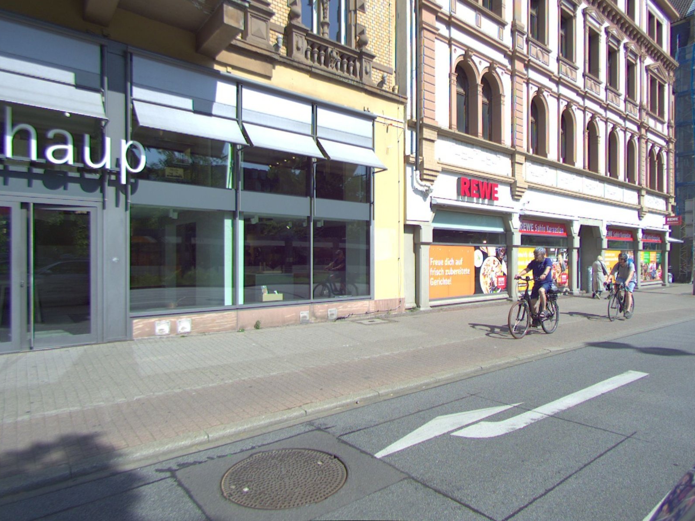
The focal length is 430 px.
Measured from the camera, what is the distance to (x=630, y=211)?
2130 cm

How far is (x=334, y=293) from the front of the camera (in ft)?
39.6

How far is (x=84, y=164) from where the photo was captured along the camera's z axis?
6.69m

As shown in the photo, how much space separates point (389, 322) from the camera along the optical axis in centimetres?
970

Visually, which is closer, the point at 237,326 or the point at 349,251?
the point at 237,326

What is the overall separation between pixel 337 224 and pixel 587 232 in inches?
536

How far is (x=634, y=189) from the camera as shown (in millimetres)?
21704

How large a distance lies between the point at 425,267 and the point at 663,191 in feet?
65.9

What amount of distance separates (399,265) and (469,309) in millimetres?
2467

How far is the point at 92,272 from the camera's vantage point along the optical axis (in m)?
6.96

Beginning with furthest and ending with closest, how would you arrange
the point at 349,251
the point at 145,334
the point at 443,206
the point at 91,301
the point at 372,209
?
the point at 443,206
the point at 349,251
the point at 372,209
the point at 145,334
the point at 91,301

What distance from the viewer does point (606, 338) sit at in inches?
334

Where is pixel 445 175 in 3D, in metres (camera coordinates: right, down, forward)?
(2.89, -2.40, 12.53)

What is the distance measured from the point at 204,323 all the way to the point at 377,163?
5.02 m

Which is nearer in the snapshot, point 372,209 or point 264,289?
point 264,289

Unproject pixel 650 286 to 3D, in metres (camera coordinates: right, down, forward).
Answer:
(16.45, 1.38, 23.04)

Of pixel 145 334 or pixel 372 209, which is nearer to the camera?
pixel 145 334

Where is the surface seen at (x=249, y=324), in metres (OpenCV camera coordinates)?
(-1.93, 1.22, 8.62)

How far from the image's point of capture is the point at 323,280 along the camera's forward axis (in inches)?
482

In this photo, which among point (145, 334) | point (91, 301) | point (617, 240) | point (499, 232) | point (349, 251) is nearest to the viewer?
point (91, 301)

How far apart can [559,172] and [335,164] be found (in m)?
10.7

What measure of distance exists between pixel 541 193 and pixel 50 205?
15.0 m

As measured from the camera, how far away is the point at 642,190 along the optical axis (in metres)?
22.2
